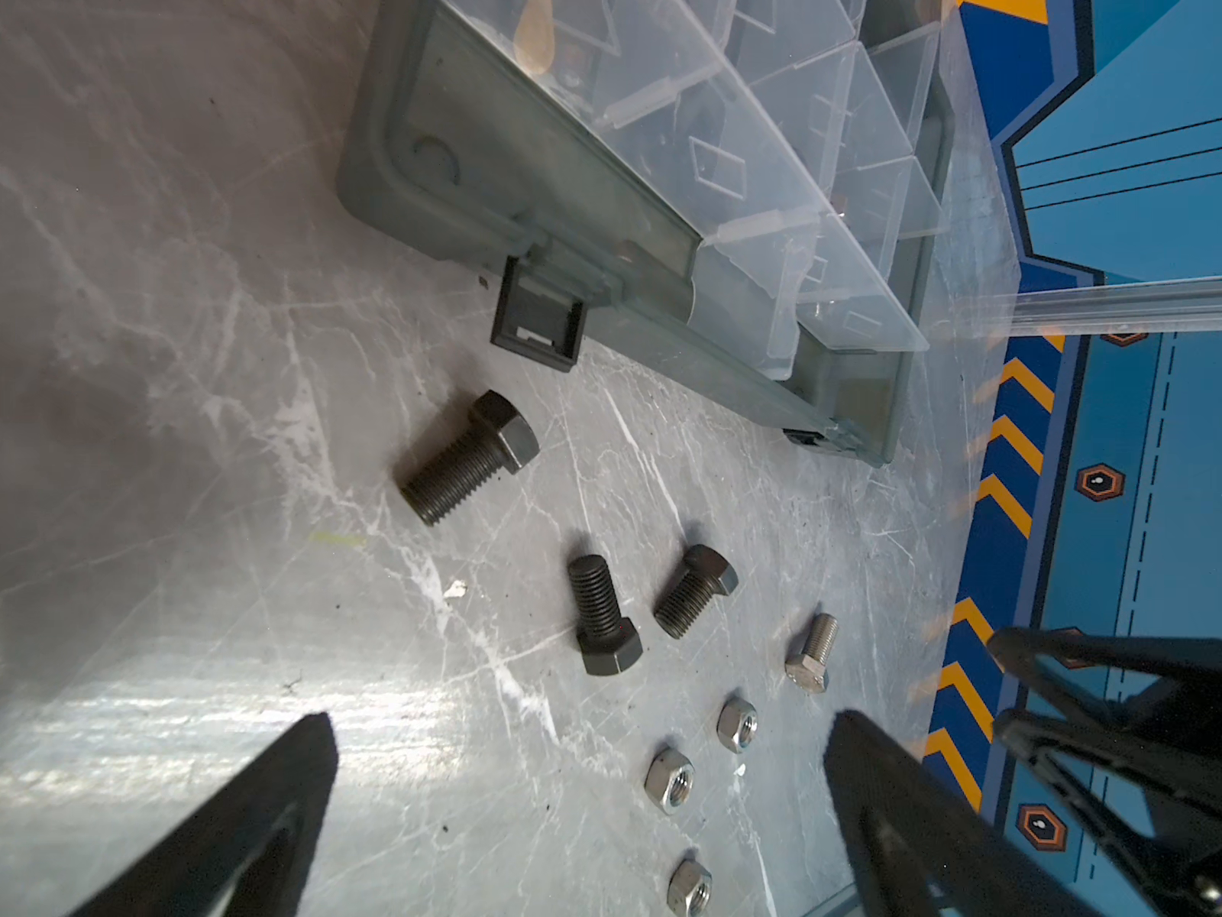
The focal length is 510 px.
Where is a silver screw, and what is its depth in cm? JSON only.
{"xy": [808, 663], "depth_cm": 33.4}
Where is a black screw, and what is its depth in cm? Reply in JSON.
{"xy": [497, 444], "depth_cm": 15.3}
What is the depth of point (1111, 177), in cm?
53.0
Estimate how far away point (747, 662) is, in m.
0.31
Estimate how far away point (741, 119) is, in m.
0.16
